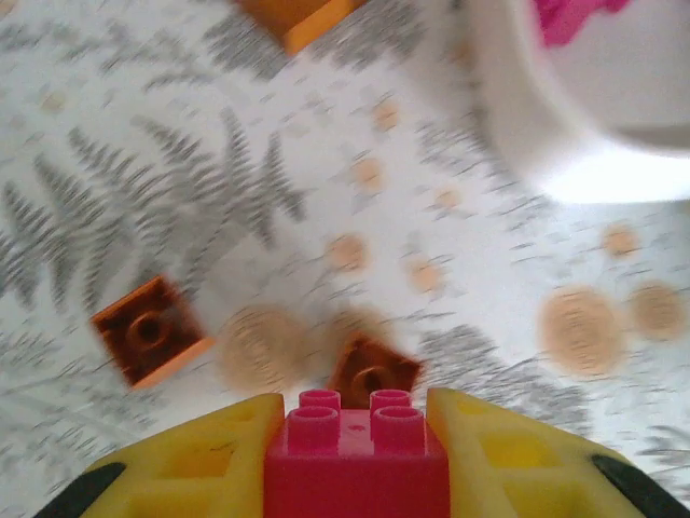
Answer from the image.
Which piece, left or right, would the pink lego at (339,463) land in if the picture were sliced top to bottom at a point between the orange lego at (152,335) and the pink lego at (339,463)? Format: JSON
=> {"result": "right"}
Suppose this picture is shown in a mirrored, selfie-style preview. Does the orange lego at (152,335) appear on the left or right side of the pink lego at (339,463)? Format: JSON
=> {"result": "right"}
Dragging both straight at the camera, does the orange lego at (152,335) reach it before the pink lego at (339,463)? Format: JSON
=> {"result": "no"}
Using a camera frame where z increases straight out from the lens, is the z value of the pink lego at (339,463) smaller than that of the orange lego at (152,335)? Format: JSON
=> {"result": "yes"}
